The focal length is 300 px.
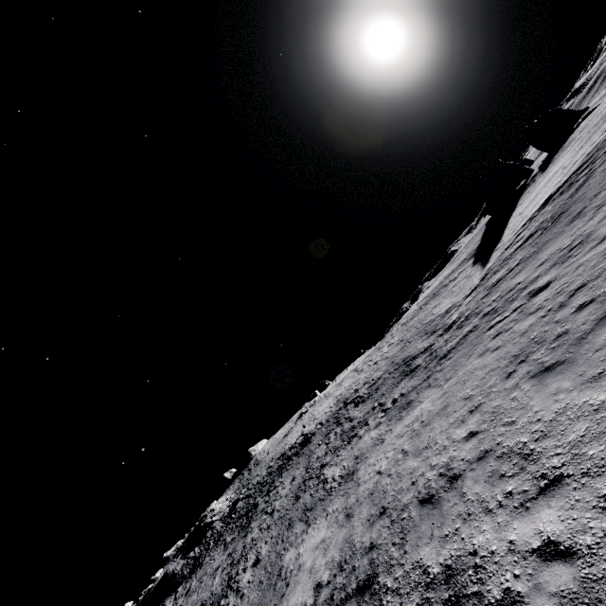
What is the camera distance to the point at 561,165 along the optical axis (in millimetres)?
24141

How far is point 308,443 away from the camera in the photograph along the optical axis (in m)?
33.6

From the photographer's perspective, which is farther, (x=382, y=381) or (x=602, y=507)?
(x=382, y=381)

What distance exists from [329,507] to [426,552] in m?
11.4

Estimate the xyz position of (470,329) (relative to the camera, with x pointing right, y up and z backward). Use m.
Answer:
(8.09, -1.31, -14.66)

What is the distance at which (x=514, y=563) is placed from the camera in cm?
415

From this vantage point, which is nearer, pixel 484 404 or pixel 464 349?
pixel 484 404

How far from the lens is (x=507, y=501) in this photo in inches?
201

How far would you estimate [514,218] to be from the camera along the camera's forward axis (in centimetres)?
2780

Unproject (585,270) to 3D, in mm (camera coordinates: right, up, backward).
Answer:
(7849, 907, -8414)

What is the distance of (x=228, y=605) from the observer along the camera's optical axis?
18.2m

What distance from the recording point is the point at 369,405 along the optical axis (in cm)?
2400

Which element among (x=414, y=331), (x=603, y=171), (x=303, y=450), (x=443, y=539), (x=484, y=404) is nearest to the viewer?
(x=443, y=539)

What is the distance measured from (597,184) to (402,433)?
519 inches

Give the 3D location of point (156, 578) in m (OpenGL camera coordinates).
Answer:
(-21.64, -40.68, -44.81)

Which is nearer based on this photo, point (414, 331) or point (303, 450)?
point (414, 331)

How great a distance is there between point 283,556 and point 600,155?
87.0 ft

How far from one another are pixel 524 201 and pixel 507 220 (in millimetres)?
2110

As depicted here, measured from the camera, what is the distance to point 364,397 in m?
27.6

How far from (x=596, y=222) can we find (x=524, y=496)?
10053mm

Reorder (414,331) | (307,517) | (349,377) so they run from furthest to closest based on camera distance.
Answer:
1. (349,377)
2. (414,331)
3. (307,517)

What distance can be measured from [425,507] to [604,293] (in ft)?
21.1

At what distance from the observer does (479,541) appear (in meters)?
5.02
